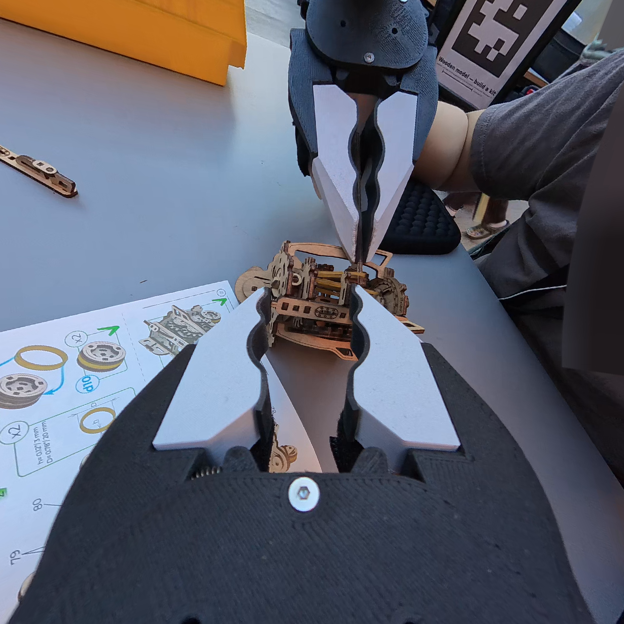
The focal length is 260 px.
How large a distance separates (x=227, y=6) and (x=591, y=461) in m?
0.587

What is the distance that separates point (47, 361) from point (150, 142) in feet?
0.693

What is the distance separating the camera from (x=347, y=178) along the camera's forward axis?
0.504ft

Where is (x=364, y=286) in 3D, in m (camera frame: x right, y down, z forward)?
(0.034, -0.017, 0.170)

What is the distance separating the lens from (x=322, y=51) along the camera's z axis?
0.147 meters

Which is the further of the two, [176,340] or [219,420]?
[176,340]

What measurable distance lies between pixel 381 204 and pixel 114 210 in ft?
0.637

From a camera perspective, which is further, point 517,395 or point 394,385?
point 517,395

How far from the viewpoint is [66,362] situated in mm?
142

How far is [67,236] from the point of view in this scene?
17.5 cm

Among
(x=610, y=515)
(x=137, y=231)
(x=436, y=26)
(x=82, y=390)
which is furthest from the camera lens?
(x=436, y=26)

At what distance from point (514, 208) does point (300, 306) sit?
2.439 meters

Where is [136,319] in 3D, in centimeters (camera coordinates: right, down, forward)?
(-11.1, 0.5, 16.6)

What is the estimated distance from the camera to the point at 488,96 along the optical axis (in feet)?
2.348

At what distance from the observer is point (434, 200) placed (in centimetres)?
36.4

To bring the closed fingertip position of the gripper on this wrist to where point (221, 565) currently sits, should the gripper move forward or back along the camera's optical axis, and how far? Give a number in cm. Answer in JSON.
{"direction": "back", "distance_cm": 11.1}

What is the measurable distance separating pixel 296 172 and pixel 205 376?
11.53 inches

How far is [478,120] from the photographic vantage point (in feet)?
1.089

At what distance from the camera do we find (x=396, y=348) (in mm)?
91

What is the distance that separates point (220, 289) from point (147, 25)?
30.3 cm

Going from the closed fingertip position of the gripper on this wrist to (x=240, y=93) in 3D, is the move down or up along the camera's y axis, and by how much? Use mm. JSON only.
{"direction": "up", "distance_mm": 274}

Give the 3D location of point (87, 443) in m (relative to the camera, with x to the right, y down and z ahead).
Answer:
(-0.111, 0.065, 0.129)

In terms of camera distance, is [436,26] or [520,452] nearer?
[520,452]

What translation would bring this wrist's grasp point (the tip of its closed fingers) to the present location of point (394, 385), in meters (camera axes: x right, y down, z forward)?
(0.025, 0.036, -0.076)

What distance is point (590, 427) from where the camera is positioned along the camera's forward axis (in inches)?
10.88

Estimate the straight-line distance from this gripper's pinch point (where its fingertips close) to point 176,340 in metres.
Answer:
0.094

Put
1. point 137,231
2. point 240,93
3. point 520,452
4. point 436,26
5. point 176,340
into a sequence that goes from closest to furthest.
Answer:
1. point 520,452
2. point 176,340
3. point 137,231
4. point 240,93
5. point 436,26
